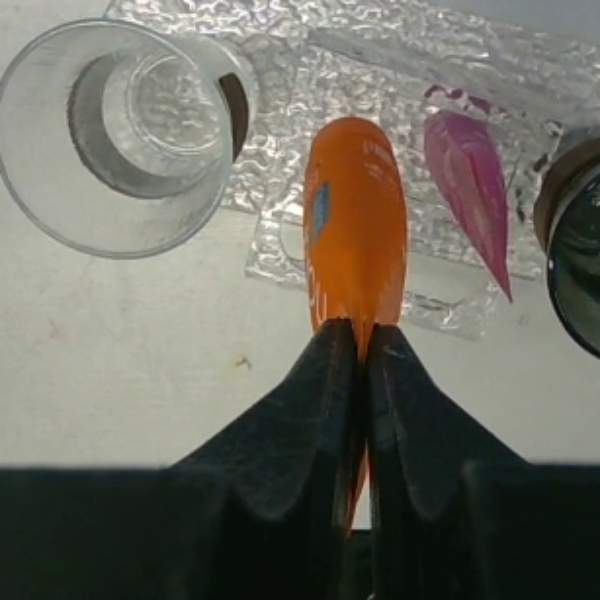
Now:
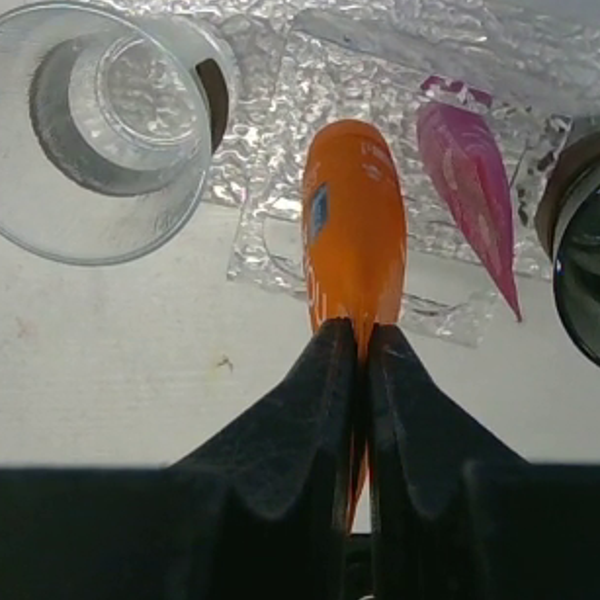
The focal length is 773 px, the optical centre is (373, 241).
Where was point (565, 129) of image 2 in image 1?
[559, 133]
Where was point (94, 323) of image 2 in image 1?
[121, 324]
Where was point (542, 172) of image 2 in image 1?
[537, 173]
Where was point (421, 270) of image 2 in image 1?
[427, 272]
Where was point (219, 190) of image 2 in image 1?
[239, 198]
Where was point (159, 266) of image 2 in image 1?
[182, 270]
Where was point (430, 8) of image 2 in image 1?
[436, 27]
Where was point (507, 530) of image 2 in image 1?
on the gripper
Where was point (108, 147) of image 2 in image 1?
[137, 156]
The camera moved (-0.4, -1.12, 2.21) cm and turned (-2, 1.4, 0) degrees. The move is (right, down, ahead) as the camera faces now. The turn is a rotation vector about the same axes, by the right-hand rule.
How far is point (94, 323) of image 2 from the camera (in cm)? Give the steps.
Match in image 1: (121, 324)
Lens distortion: small
Corrected for the turn = (121, 324) rotated by (2, -1.4, 0) degrees = (101, 297)
Parallax in y = 297 − 323 = -26 px
Pixels from centre = 297 − 241 = 56 px
Depth = (focal length × move down − pixels from centre × move ahead) / parallax = (773 × (-1.12) − 56 × 2.21) / (-26) = (-865.76 − 123.76) / (-26) = -989.52 / (-26) = 38.1 cm
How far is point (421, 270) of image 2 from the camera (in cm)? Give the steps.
Match in image 1: (427, 272)
Lens distortion: small
Corrected for the turn = (427, 272) rotated by (2, -1.4, 0) degrees = (408, 245)
Parallax in y = 245 − 270 = -25 px
Pixels from centre = 245 − 241 = 4 px
Depth = (focal length × move down − pixels from centre × move ahead) / parallax = (773 × (-1.12) − 4 × 2.21) / (-25) = (-865.76 − 8.84) / (-25) = -874.6 / (-25) = 35.0 cm
